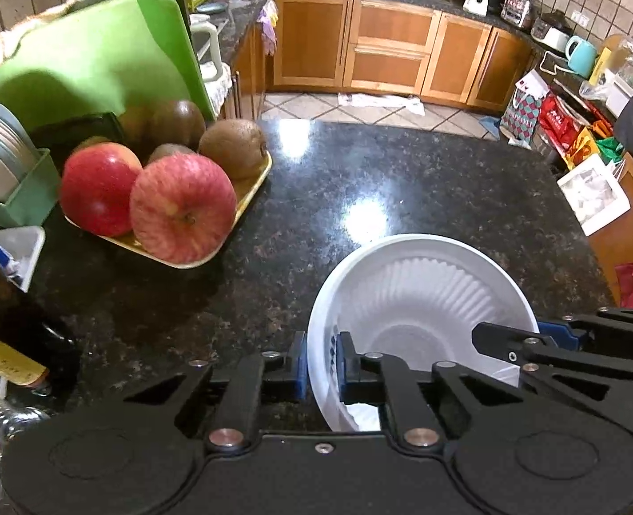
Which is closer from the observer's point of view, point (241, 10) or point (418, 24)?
point (241, 10)

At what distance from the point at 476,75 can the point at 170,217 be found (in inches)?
103.85

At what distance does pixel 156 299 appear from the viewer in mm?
233

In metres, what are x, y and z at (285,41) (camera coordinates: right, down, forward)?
(-0.220, -1.466, 1.897)

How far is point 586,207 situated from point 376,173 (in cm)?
129.6

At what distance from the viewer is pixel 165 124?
0.277m

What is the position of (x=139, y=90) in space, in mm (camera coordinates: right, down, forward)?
(-213, -199, 318)

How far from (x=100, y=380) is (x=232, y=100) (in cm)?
89.5

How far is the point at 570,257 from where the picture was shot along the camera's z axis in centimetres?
28.1

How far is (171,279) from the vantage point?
24.3 centimetres

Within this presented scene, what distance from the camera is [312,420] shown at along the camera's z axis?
195mm

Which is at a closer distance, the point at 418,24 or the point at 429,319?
the point at 429,319

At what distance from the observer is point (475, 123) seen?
226.0cm

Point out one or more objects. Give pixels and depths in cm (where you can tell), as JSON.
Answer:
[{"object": "green cutting board", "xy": [82, 57], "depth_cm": 24.2}, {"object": "dark granite counter", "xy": [411, 186], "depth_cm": 31.4}, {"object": "dish rack", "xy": [32, 193]}, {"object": "yellow tray", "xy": [241, 194]}, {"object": "white ribbed plastic bowl", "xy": [416, 297], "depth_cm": 19.9}]

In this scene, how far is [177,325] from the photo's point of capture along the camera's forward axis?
223 millimetres

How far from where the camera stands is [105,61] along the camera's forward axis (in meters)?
0.260

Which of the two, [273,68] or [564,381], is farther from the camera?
[273,68]

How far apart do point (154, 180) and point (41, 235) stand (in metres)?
0.164
